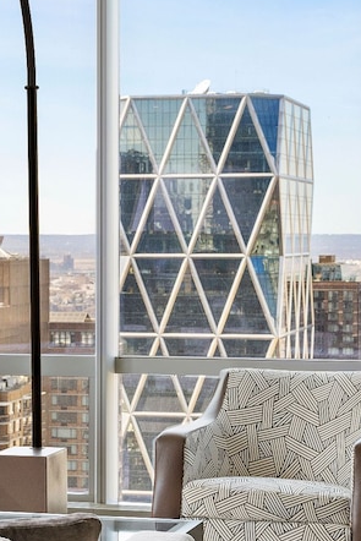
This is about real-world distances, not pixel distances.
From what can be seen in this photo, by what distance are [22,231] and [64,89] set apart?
651 mm

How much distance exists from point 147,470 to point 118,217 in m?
1.11

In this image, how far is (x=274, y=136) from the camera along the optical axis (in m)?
5.70

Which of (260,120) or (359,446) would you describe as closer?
(359,446)

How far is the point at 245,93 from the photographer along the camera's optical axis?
5723mm

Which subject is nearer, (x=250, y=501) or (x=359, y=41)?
(x=250, y=501)

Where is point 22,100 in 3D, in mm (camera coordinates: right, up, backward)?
(-697, 749, -5898)

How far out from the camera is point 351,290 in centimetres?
566

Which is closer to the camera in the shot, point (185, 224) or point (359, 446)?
point (359, 446)

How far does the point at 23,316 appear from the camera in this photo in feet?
19.5

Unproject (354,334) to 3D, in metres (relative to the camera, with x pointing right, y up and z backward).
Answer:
(0.73, -0.27, -5.64)

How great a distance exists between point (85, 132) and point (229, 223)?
2.47 feet

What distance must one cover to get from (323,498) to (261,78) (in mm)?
1973

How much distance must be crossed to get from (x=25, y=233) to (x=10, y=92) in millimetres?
626

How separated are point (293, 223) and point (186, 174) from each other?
0.50 meters

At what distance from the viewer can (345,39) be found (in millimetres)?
5664

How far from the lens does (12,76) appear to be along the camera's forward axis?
233 inches

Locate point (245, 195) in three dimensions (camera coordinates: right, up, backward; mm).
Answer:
(275, 320, -5732)

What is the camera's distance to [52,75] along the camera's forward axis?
5.88 m

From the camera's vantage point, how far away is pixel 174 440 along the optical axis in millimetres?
4729

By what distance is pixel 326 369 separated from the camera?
18.5 ft
